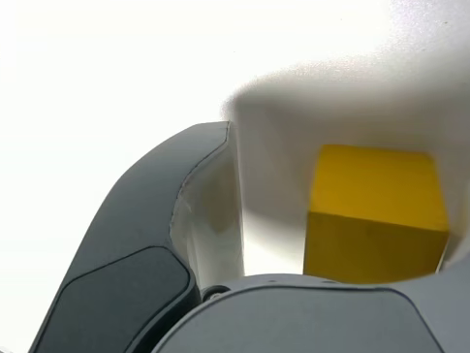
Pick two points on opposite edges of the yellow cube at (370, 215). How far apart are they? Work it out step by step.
Real size ≈ 4.0 cm
Opposite edges: (308, 211), (448, 222)
Size in the image = √((448 − 308)² + (222 − 211)²) = 140 px
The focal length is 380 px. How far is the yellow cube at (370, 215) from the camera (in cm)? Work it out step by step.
Distance from the camera = focal length × real size / size in the image = 380 × 4.0 / 140 = 10.9 cm
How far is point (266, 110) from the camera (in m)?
0.147
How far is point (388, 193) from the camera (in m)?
0.118
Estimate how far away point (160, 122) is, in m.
0.166
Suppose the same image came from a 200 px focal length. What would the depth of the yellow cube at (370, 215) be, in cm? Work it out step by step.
Distance from the camera = focal length × real size / size in the image = 200 × 4.0 / 140 = 5.7 cm
